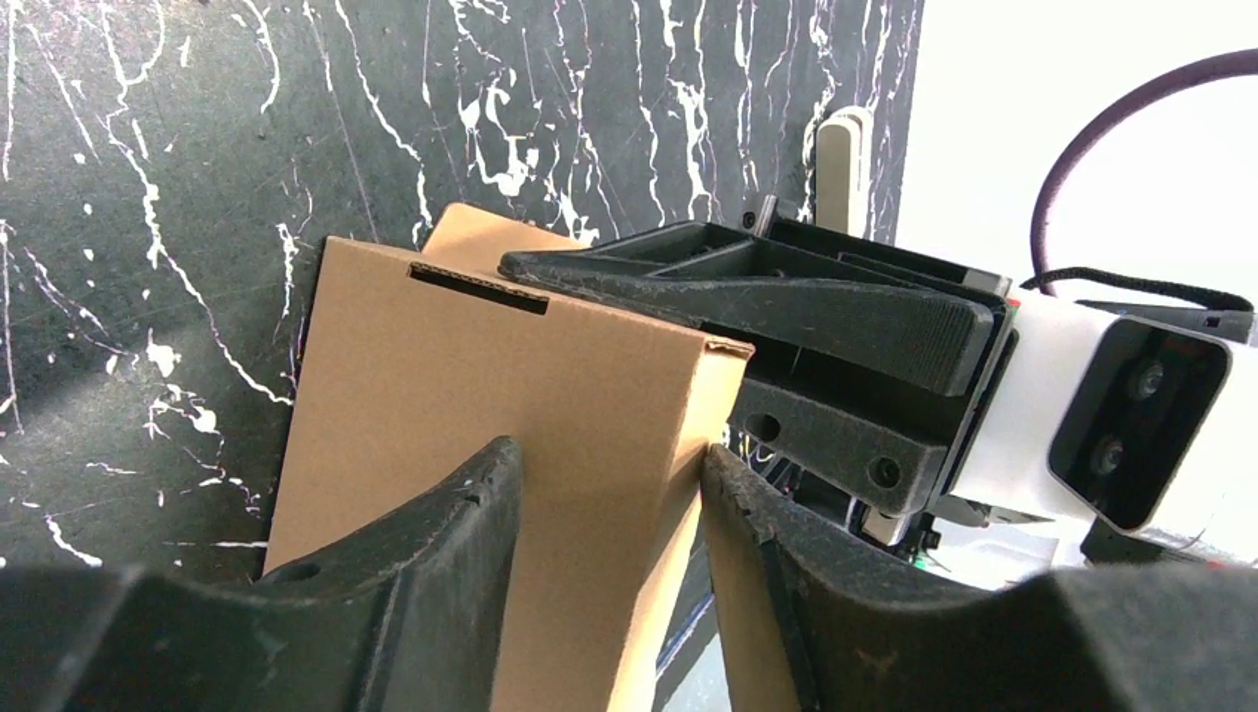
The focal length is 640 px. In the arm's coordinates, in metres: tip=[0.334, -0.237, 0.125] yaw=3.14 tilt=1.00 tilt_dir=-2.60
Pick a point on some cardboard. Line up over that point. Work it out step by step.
Cardboard: pixel (442, 370)
Going straight down, the gripper lands at: (343, 333)
Error right in the image ≈ -0.014 m (measured in the arm's xy plane; from this camera angle, the point appears right of the landing spot)
Error up in the image ≈ 0.011 m (measured in the arm's xy plane; from this camera angle, the point appears below the landing spot)
Image right, in the arm's axes = (cos(yaw), sin(yaw)) = (cos(3.14), sin(3.14)) = (-1.000, 0.002)
Image up, in the arm's axes = (-sin(yaw), cos(yaw)) = (-0.002, -1.000)
Move = error right × image right + error up × image up = -0.014 × (-1.000, 0.002) + 0.011 × (-0.002, -1.000) = (0.014, -0.011) m
Goal = tip + move = (0.334, -0.237) + (0.014, -0.011) = (0.348, -0.248) m
Distance to move = √(0.014² + (-0.011)²) = 0.018 m
Lined up already (within 0.02 m)? 0.018 < 0.02, so yes
